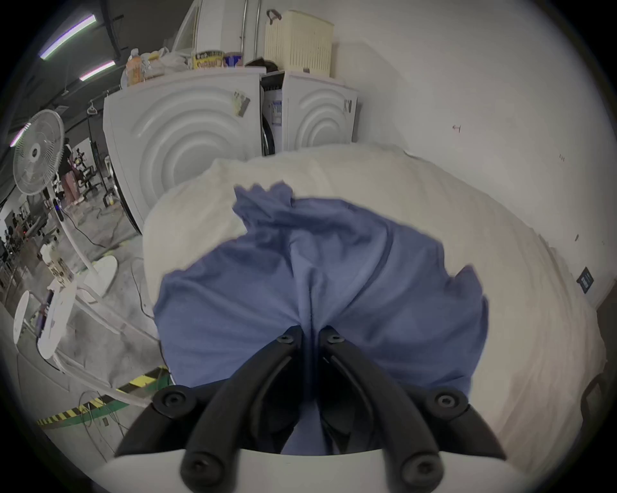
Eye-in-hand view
- camera depth of the point at x=236, y=229: 27 centimetres
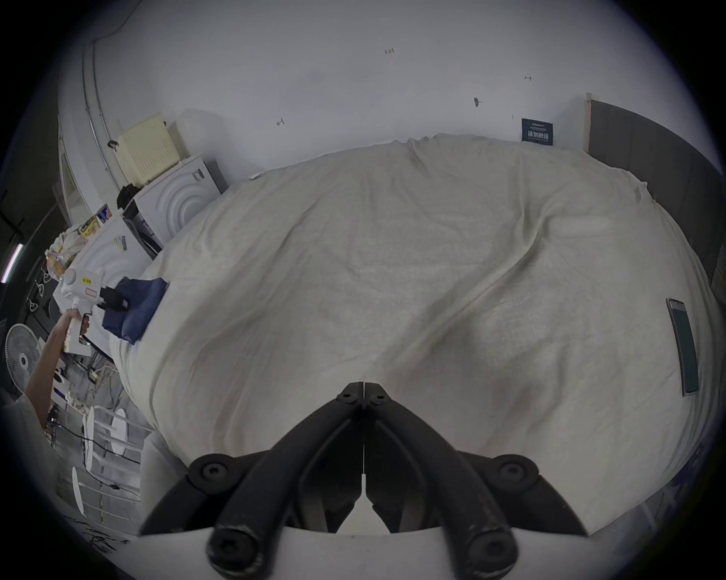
- camera depth of the point at x=287, y=255: 34 centimetres
